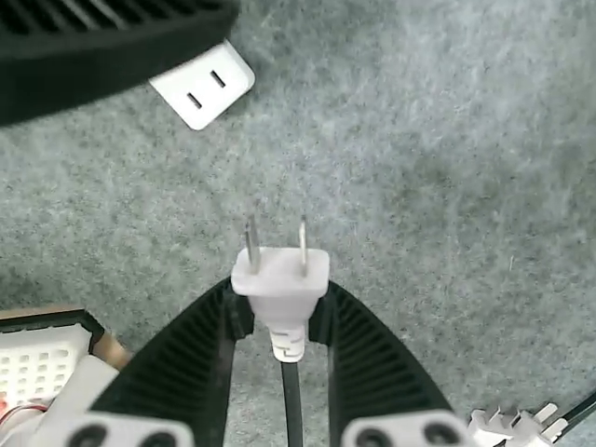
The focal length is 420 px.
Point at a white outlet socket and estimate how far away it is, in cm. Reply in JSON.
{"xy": [200, 88], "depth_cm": 16.8}
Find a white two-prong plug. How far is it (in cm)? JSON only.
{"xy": [279, 270], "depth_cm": 12.1}
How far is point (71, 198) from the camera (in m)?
0.201
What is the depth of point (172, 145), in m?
0.189
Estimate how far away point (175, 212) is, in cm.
20.3
